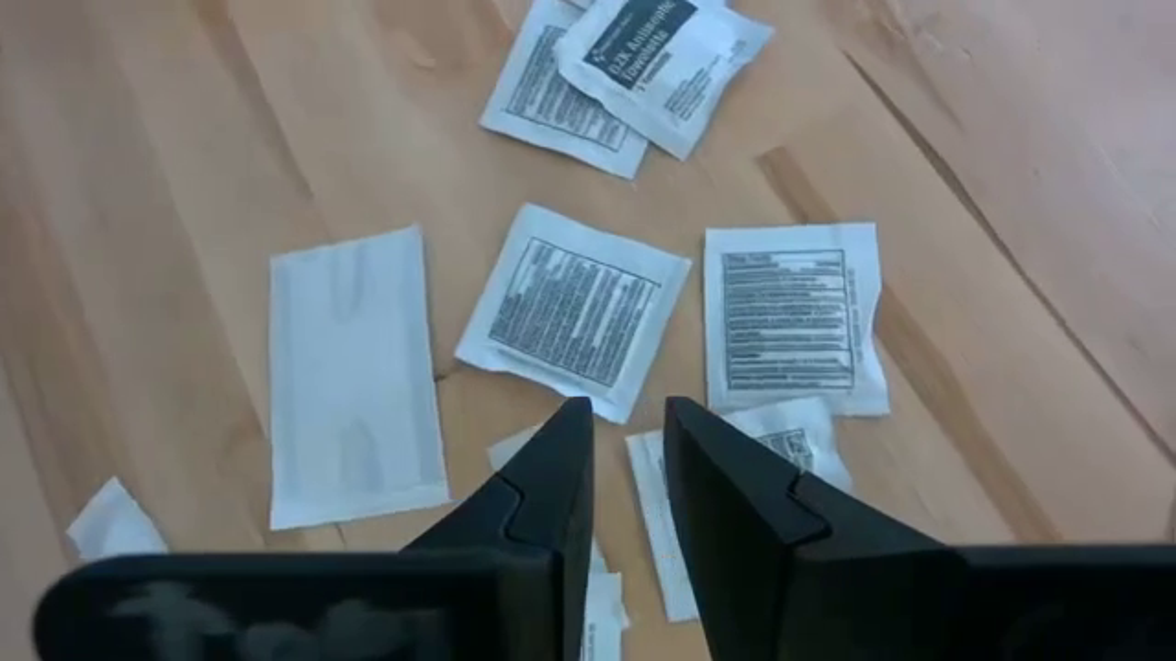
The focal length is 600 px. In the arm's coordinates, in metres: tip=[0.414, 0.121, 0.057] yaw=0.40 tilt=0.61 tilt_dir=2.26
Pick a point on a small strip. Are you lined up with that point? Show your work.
Small strip: at (647, 505)
Going straight down, the gripper lands at: (666, 444)
Gap right in the image: about -0.006 m
Gap up in the image: about -0.016 m
Image right, in the arm's axes = (cos(yaw), sin(yaw)) = (cos(0.40), sin(0.40)) = (0.921, 0.389)
Image up, in the arm's axes = (-sin(yaw), cos(yaw)) = (-0.389, 0.921)
Move = gap right * image right + gap up * image up = -0.006 * (0.921, 0.389) + (-0.016) * (-0.389, 0.921) = (0.001, -0.017) m
New position = tip + move = (0.414, 0.121) + (0.001, -0.017) = (0.415, 0.104) m
Length of the move = sqrt(0.001^2 + (-0.017)^2) = 0.017 m
Lined up (within 0.02 m)? 0.017 < 0.02, so yes
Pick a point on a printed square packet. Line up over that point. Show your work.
Printed square packet: at (585, 313)
Going straight down, the gripper lands at: (666, 444)
Gap right in the image: about -0.024 m
Gap up in the image: about 0.039 m
Image right, in the arm's axes = (cos(yaw), sin(yaw)) = (cos(0.40), sin(0.40)) = (0.921, 0.389)
Image up, in the arm's axes = (-sin(yaw), cos(yaw)) = (-0.389, 0.921)
Move = gap right * image right + gap up * image up = -0.024 * (0.921, 0.389) + 0.039 * (-0.389, 0.921) = (-0.037, 0.027) m
New position = tip + move = (0.414, 0.121) + (-0.037, 0.027) = (0.377, 0.148) m
Length of the move = sqrt((-0.037)^2 + 0.027^2) = 0.046 m
Lined up already (within 0.02 m)? 0.046 >= 0.02, so no
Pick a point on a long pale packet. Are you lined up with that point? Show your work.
Long pale packet: at (353, 375)
Going straight down, the gripper lands at: (666, 444)
Gap right in the image: about -0.096 m
Gap up in the image: about 0.021 m
Image right, in the arm's axes = (cos(yaw), sin(yaw)) = (cos(0.40), sin(0.40)) = (0.921, 0.389)
Image up, in the arm's axes = (-sin(yaw), cos(yaw)) = (-0.389, 0.921)
Move = gap right * image right + gap up * image up = -0.096 * (0.921, 0.389) + 0.021 * (-0.389, 0.921) = (-0.097, -0.018) m
New position = tip + move = (0.414, 0.121) + (-0.097, -0.018) = (0.317, 0.103) m
Length of the move = sqrt((-0.097)^2 + (-0.018)^2) = 0.099 m
Lined up (within 0.02 m)? 0.099 >= 0.02, so no
